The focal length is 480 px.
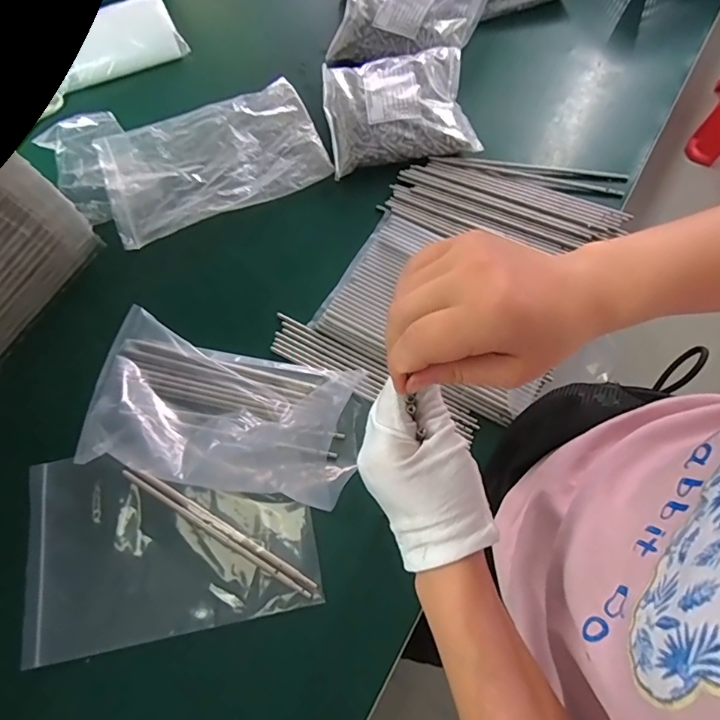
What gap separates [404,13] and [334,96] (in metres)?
0.157

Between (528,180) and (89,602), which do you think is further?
(528,180)

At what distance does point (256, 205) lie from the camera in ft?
2.074

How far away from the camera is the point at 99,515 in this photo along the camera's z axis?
1.675 feet

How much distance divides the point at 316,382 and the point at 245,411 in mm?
83

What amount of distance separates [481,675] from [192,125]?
2.318 feet

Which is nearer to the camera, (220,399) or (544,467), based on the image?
(544,467)

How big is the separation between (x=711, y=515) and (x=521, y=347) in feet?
0.366

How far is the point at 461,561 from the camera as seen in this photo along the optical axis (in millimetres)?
265

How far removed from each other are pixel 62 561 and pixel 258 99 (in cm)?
62.2

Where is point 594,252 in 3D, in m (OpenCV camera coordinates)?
(0.123, -0.057, 0.253)

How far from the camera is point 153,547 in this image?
499 mm

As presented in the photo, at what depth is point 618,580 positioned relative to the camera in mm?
264

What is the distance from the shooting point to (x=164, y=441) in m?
0.503

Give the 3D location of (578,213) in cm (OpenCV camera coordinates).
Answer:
(26.8, -18.0, 58.9)

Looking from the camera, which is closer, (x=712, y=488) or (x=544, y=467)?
(x=712, y=488)

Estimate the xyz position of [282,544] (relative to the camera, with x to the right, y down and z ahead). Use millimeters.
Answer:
(-78, 186, 485)

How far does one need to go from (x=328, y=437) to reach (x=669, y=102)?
2.117 ft

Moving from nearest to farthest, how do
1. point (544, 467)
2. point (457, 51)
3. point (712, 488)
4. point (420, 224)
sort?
point (712, 488) → point (544, 467) → point (420, 224) → point (457, 51)

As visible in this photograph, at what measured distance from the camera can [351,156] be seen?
622 mm

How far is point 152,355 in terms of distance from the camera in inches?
22.03

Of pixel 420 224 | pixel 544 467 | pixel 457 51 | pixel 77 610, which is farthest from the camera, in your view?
pixel 457 51

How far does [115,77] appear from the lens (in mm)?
705
